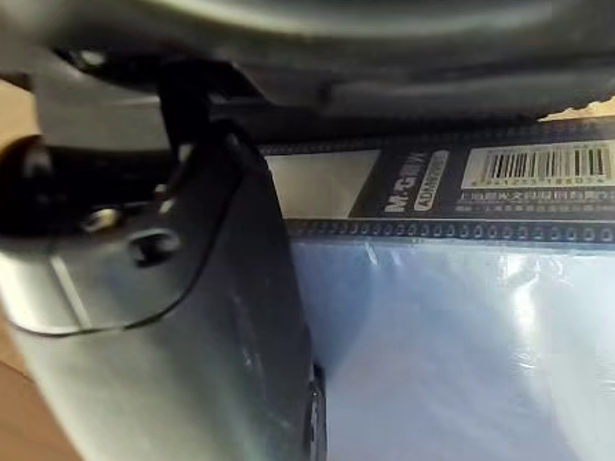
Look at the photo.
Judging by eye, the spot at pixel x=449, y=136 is 10 centimetres from the camera.
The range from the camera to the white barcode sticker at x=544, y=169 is 8 centimetres.
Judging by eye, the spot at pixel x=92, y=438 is 6 centimetres from the camera.
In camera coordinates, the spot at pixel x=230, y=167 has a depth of 6 centimetres.
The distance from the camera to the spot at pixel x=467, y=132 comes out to 10 centimetres.
